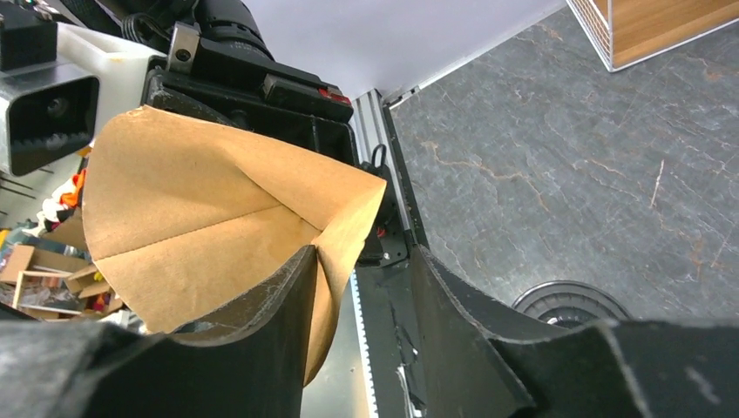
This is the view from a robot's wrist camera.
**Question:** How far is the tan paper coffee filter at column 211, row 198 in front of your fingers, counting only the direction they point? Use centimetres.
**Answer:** 2.5 centimetres.

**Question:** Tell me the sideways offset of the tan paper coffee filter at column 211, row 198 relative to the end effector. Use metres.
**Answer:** Left by 0.065 metres.

